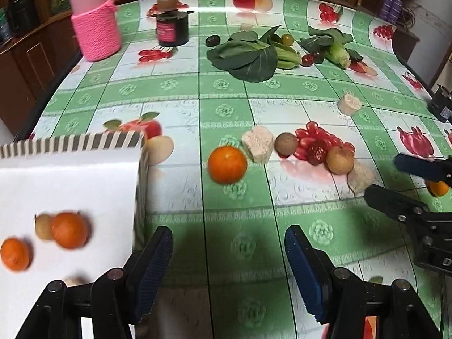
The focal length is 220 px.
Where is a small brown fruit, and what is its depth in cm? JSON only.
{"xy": [286, 143], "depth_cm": 20.3}
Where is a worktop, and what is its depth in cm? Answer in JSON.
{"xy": [181, 97], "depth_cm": 25.7}
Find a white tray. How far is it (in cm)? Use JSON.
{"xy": [58, 184], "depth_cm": 17.3}
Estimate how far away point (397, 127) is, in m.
0.26
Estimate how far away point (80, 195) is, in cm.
17.1
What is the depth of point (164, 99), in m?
0.26
